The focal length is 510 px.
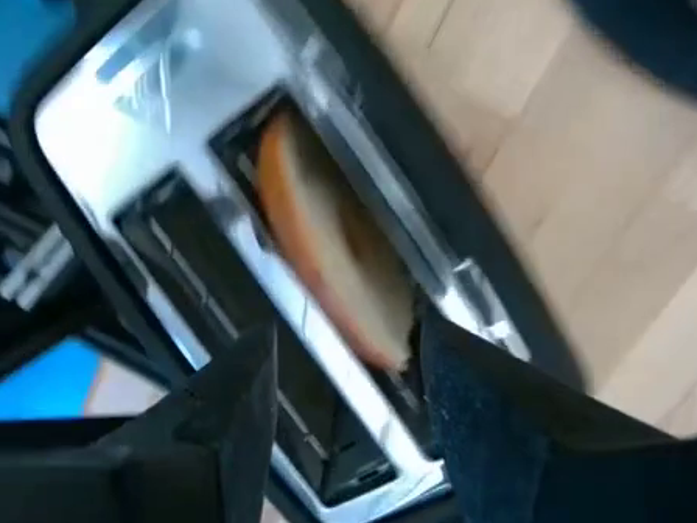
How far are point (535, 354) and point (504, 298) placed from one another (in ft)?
0.07

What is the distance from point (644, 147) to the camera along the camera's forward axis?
12.67 inches

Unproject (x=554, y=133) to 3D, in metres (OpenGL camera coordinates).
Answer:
(0.125, 0.079, -0.325)

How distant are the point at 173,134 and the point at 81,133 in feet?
0.12

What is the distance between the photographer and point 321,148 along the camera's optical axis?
166mm

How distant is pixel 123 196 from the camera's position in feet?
0.57

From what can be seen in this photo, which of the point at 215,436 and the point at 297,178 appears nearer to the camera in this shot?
the point at 215,436

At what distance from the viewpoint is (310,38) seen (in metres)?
0.16

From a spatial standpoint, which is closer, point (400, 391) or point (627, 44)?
point (400, 391)

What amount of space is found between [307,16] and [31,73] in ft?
0.33

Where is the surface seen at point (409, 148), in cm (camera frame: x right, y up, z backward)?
(1.9, 3.6, -16.6)

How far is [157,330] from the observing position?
187 millimetres

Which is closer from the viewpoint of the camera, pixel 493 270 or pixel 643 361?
pixel 493 270

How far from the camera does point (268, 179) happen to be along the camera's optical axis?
0.17 meters

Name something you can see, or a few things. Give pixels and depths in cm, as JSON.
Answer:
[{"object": "bread", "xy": [327, 256], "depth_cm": 17.1}]

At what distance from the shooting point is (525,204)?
0.34 metres

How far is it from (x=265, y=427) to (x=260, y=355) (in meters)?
0.02

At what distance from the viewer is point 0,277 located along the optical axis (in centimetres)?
37.5
